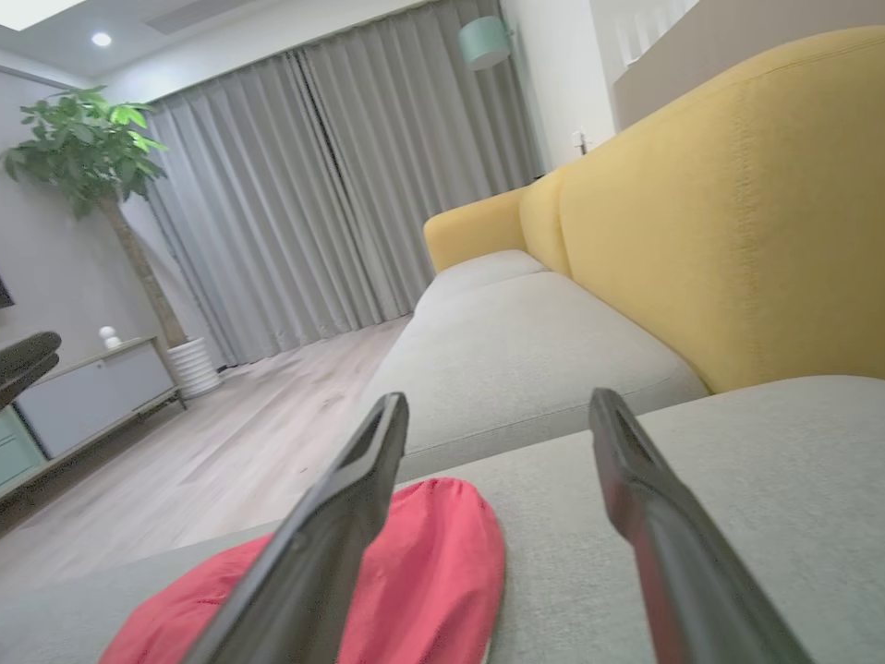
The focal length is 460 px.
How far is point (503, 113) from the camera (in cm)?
335.9
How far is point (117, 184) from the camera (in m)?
2.804
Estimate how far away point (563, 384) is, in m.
0.625
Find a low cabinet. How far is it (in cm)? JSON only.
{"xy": [86, 393], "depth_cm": 216.5}
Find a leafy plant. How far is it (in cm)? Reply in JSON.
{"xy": [86, 149], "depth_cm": 254.5}
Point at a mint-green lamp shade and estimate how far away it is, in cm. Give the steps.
Location: (486, 42)
Opposite edges: (461, 50), (508, 35)
Size in pixels = √((508 − 461)² + (50 − 35)²) = 49 px
Physical size ≈ 30.3 cm
Depth = focal length × physical size ÷ size in pixels = 460 × 30.3 ÷ 49 = 284.4 cm
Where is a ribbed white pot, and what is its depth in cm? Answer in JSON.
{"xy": [196, 366], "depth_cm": 304.9}
